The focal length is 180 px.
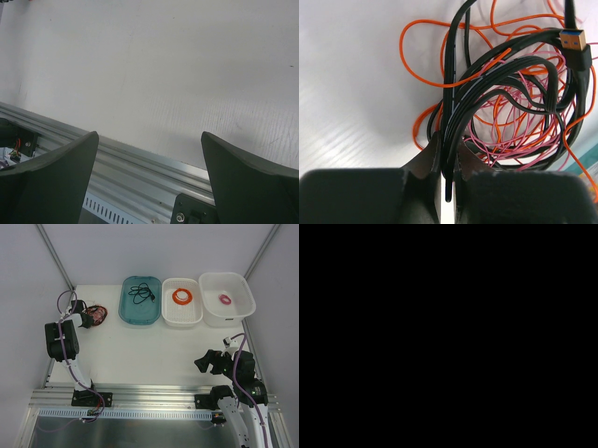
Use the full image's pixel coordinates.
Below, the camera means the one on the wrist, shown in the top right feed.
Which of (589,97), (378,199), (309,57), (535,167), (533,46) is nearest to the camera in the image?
(378,199)

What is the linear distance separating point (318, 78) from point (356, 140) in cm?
4.8

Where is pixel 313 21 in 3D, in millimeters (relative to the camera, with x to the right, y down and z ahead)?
(-71, -49, 95)

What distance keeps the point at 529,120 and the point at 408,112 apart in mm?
114

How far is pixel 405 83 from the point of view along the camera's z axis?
0.13m

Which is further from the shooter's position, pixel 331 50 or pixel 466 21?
pixel 466 21

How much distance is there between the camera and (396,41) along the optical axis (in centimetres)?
11.4

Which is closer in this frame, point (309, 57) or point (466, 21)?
point (309, 57)

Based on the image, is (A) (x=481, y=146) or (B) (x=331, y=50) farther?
(A) (x=481, y=146)

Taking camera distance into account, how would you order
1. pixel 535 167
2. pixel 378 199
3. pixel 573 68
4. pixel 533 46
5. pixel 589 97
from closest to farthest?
pixel 378 199 < pixel 573 68 < pixel 533 46 < pixel 535 167 < pixel 589 97

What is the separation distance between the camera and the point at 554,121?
159 millimetres

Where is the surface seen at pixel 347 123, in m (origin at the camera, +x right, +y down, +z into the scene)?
(-0.069, 0.006, 0.123)

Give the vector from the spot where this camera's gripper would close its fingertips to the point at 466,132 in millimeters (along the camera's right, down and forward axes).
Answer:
(16, -2, 9)

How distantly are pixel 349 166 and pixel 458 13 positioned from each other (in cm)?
13.0

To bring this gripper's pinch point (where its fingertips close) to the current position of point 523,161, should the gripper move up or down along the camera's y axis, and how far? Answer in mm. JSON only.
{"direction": "down", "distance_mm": 35}

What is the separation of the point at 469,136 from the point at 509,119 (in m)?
0.05

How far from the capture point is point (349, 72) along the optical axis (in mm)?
111

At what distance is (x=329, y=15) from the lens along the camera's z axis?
0.316 ft

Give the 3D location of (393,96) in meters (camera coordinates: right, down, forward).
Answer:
(-0.039, -0.013, 0.128)

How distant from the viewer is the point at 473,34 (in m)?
0.13

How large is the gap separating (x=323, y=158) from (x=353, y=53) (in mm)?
75

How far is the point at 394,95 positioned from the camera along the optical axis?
128mm

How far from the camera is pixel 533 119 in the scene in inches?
7.02

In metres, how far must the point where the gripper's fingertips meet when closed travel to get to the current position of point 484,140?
0.05

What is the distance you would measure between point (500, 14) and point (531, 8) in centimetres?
2.9

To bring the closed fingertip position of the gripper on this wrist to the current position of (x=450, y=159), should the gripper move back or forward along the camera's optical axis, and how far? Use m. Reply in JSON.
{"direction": "back", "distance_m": 0.040}

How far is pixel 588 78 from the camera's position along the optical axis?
0.13 meters
